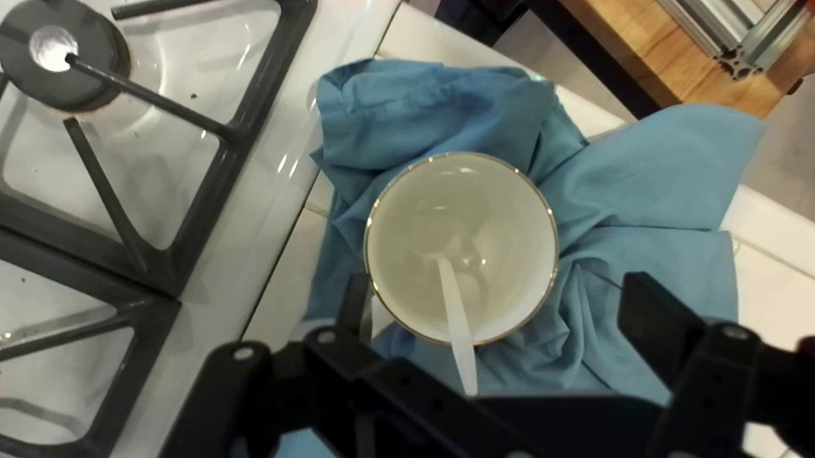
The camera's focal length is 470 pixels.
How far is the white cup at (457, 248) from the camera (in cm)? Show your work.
Real size ≈ 9.2 cm
Opposite edges: (365, 248), (558, 248)
Size in pixels = 558 − 365 = 193 px
Distance from the camera = focal length × real size / size in pixels = 470 × 9.2 / 193 = 22.4 cm
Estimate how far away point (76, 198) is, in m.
0.32
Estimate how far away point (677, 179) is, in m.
0.32
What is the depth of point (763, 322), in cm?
35.7
